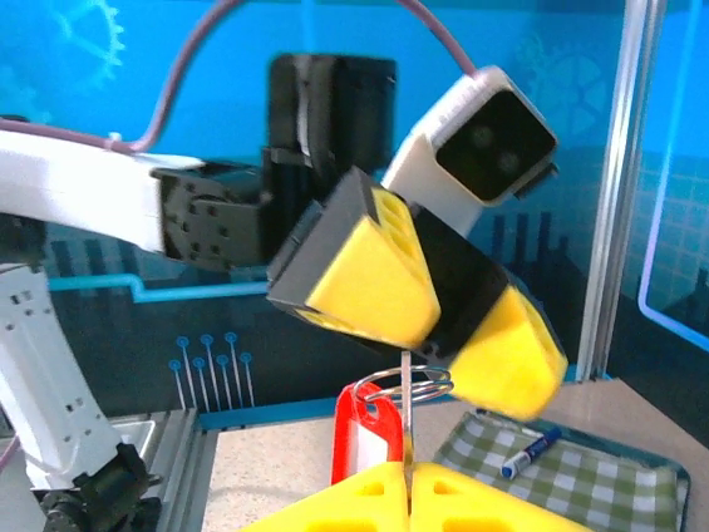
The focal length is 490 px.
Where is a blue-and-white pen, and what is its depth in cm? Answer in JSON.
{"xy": [515, 464], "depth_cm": 64.9}
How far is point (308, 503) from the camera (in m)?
0.074
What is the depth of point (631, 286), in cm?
85.5
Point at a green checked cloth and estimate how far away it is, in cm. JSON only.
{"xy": [631, 502], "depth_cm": 60.4}
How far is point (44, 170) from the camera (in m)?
0.316
